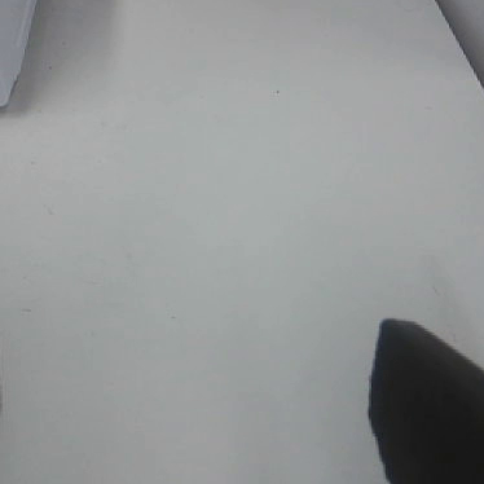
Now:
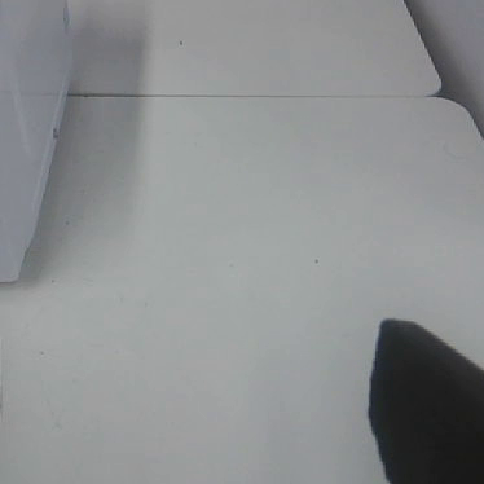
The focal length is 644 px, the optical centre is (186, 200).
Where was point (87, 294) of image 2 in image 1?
[71, 120]
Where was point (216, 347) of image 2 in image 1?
[187, 156]
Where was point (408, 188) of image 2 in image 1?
[362, 34]
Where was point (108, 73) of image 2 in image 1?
out of view
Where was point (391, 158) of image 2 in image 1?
[348, 11]
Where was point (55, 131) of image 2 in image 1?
out of view
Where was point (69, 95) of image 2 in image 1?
out of view
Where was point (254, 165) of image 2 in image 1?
[222, 19]
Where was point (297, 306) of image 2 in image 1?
[259, 125]
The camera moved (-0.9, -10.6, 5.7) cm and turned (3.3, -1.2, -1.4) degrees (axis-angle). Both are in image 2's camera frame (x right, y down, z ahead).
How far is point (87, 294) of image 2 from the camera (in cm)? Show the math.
Same point in image 1: (71, 120)
Lens distortion: small
Without the rotation = (71, 120) rotated by (-3.3, 1.2, 1.4) degrees = (87, 155)
Parallax in y = 155 - 294 = -139 px
Pixels from centre = 155 - 200 = -45 px
Depth = (focal length · move down - pixels from centre · move ahead) / parallax = (644 · (-10.6) - (-45) · 5.7) / (-139) = (-6826.4 - (-256.5)) / (-139) = -6569.9 / (-139) = 47.3 cm
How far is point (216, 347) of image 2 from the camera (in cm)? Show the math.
Same point in image 1: (187, 156)
Lens distortion: small
Without the rotation = (187, 156) rotated by (-3.3, 1.2, 1.4) degrees = (201, 193)
Parallax in y = 193 - 347 = -154 px
Pixels from centre = 193 - 200 = -7 px
Depth = (focal length · move down - pixels from centre · move ahead) / parallax = (644 · (-10.6) - (-7) · 5.7) / (-154) = (-6826.4 - (-39.9)) / (-154) = -6786.5 / (-154) = 44.1 cm
